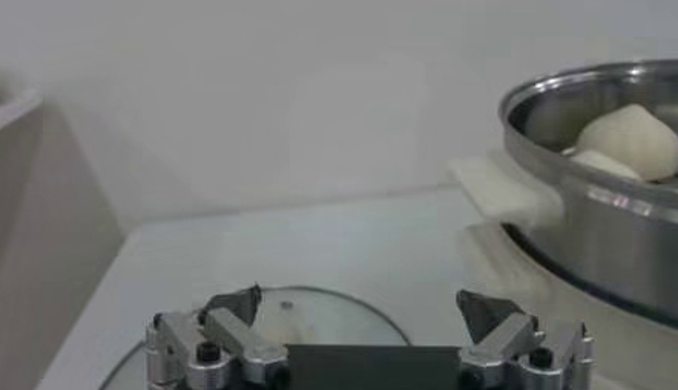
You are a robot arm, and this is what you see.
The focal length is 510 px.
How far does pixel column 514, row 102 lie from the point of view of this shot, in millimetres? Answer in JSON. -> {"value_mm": 383}
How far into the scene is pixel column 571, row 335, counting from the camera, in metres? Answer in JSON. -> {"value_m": 0.168}
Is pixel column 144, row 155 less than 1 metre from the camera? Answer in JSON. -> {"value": true}
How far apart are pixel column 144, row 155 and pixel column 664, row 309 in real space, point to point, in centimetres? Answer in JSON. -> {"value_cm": 62.1}
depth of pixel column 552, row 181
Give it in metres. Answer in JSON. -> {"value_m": 0.285}
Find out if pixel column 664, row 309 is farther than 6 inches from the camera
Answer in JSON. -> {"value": true}
